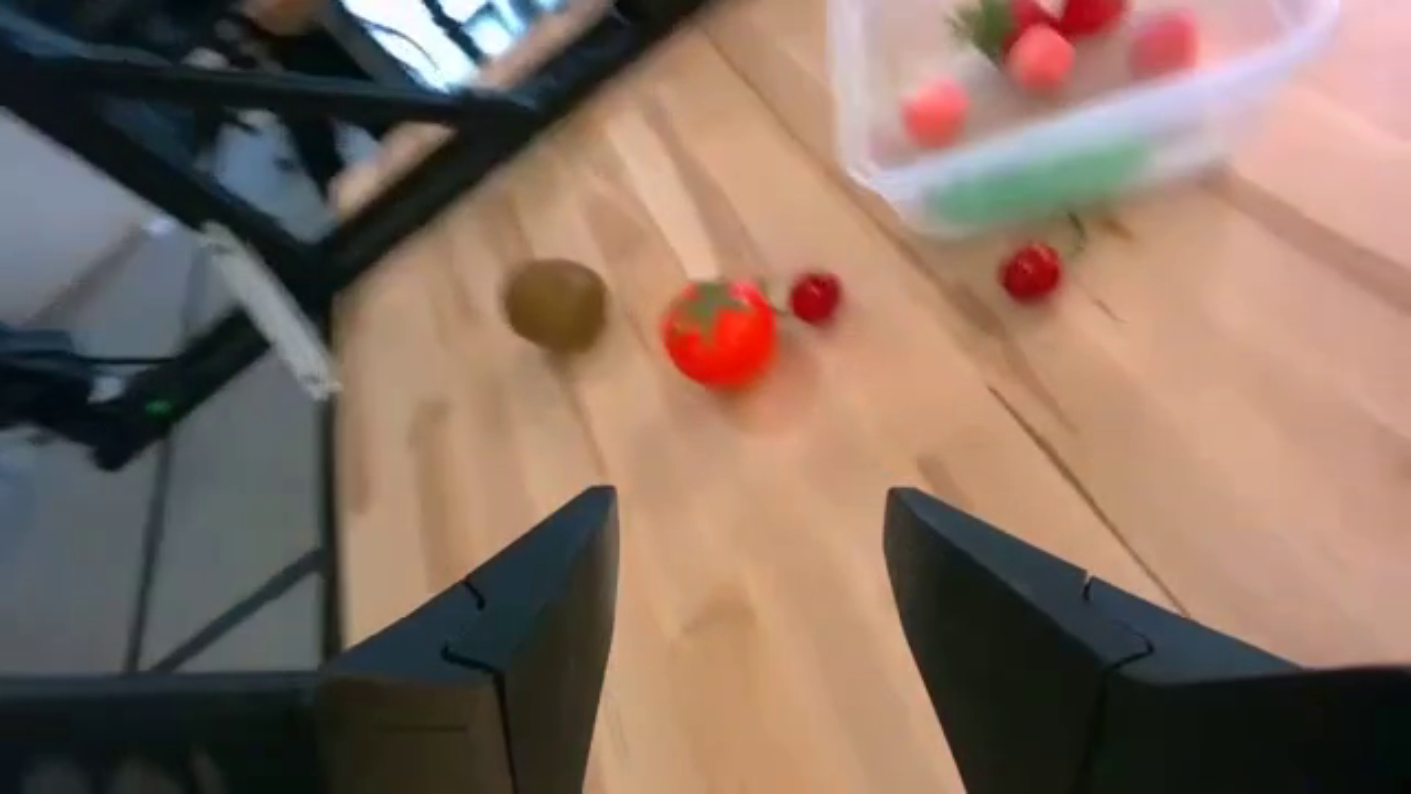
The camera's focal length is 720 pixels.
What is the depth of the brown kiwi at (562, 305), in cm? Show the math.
True size ≈ 5.8 cm
Edges: (503, 305), (605, 305)
Apparent size = 605 - 503 = 102 px
Depth = focal length × true size / apparent size = 720 × 5.8 / 102 = 40.9 cm
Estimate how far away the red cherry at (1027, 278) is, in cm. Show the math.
True size ≈ 2.5 cm
Edges: (1011, 294), (1055, 251)
Apparent size = √((1055 - 1011)² + (294 - 251)²) = 62 px
Depth = focal length × true size / apparent size = 720 × 2.5 / 62 = 29.0 cm
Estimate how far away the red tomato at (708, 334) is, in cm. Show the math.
True size ≈ 5.3 cm
Edges: (662, 334), (774, 334)
Apparent size = 774 - 662 = 112 px
Depth = focal length × true size / apparent size = 720 × 5.3 / 112 = 34.1 cm
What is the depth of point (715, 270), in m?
0.41
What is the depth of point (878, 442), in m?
0.31
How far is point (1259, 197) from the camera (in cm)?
28.1
